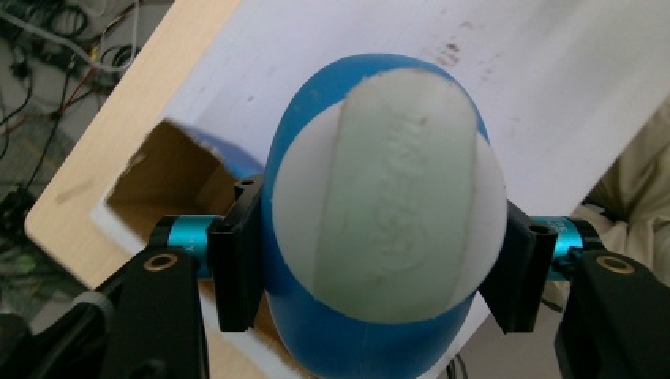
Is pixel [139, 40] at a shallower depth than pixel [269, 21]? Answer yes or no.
No
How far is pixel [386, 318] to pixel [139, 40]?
Approximately 146.3 centimeters
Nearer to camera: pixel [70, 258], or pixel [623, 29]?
Pixel [623, 29]
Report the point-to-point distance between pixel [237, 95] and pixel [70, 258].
Approximately 34.3 centimeters
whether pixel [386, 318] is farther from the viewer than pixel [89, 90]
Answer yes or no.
No
